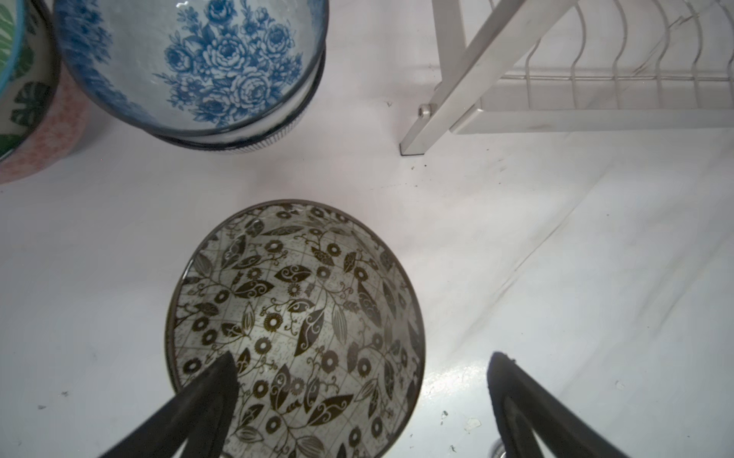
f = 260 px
Question: Say how the jaws should travel, in their own frame, to arrive at the blue floral bowl near 189,67.
1. right: 10.3 cm, up: 9.6 cm, forward: 11.3 cm
2. right: 10.3 cm, down: 9.6 cm, forward: 11.3 cm
3. left: 10.3 cm, up: 9.6 cm, forward: 11.3 cm
4. left: 10.3 cm, down: 9.6 cm, forward: 11.3 cm
Answer: 3

